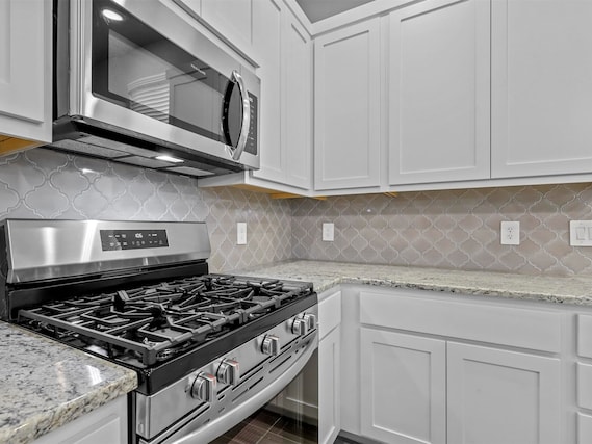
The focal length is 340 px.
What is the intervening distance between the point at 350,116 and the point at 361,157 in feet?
0.82

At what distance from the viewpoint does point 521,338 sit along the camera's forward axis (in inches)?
52.5

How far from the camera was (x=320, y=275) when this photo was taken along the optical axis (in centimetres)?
170

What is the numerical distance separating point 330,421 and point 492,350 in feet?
2.45

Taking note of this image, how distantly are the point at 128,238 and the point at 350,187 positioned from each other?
4.03 ft

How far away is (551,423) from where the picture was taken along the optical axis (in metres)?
1.30

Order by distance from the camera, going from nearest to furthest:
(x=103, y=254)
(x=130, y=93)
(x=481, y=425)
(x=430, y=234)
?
1. (x=130, y=93)
2. (x=103, y=254)
3. (x=481, y=425)
4. (x=430, y=234)

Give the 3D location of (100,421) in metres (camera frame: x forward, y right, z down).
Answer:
(0.55, -0.32, 0.33)

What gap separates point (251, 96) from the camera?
1459 millimetres

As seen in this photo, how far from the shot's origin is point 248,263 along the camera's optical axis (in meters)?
1.98

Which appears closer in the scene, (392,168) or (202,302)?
(202,302)

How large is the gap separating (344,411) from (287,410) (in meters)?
0.70

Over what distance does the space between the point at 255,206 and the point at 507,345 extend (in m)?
1.39

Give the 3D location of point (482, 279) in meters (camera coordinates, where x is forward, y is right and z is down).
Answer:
(1.63, 0.86, 0.27)

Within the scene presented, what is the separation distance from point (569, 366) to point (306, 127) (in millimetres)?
1617

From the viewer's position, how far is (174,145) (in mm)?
1052

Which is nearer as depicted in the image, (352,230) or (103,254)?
(103,254)

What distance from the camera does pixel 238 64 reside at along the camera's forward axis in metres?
1.36

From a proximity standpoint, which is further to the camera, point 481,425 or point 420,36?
point 420,36

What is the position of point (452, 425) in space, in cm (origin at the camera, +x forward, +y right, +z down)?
(145, 64, 84)

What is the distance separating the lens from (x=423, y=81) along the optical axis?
1800 millimetres

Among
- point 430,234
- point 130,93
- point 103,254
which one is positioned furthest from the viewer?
point 430,234

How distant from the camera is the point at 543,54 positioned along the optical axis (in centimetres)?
156
